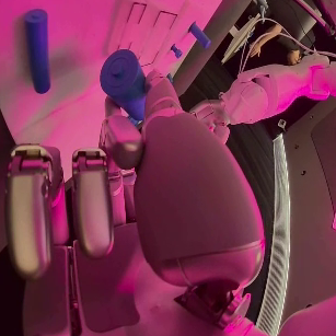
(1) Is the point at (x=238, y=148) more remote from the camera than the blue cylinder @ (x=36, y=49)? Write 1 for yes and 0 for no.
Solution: 1
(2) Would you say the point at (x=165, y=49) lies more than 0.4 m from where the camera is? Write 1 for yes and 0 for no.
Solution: 0
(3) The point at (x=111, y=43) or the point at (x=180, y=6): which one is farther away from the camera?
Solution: The point at (x=180, y=6)
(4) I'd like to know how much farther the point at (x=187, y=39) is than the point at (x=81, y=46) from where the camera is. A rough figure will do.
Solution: About 0.16 m
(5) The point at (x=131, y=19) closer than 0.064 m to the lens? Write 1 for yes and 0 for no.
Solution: 0
